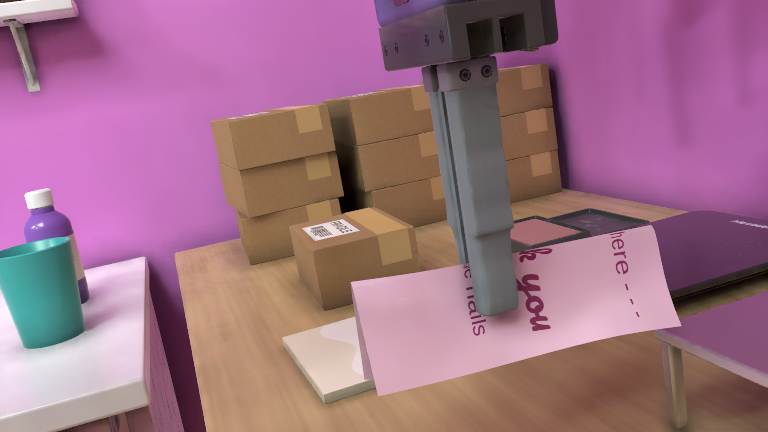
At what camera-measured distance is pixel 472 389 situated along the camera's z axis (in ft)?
1.50

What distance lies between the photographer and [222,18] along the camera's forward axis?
105.4 cm

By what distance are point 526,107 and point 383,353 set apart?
730 mm

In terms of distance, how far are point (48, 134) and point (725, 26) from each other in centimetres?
86.5

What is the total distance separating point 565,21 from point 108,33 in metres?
0.63

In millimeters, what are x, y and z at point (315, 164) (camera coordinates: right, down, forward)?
(-86, -65, 893)

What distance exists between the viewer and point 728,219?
0.67 meters

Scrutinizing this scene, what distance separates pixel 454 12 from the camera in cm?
25.3

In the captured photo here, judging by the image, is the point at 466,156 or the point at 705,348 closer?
the point at 466,156

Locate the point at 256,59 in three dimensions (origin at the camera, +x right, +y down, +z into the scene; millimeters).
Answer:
(-193, -237, 1077)

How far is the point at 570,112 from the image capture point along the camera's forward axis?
3.189 feet

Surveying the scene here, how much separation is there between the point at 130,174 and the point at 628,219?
2.282ft

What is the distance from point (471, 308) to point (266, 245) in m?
0.60

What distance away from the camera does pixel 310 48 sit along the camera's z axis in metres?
1.10

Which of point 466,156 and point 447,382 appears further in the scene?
point 447,382

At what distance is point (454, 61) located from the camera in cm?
25.8

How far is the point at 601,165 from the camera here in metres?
0.93

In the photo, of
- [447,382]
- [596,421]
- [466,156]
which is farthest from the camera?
[447,382]

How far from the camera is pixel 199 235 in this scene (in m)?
1.09

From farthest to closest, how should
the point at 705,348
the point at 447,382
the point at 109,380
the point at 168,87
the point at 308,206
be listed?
the point at 168,87 > the point at 308,206 > the point at 109,380 > the point at 447,382 > the point at 705,348

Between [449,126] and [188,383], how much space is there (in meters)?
0.93

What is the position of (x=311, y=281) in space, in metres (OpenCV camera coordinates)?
(-0.071, 0.065, 0.701)

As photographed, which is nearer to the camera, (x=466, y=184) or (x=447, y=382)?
(x=466, y=184)
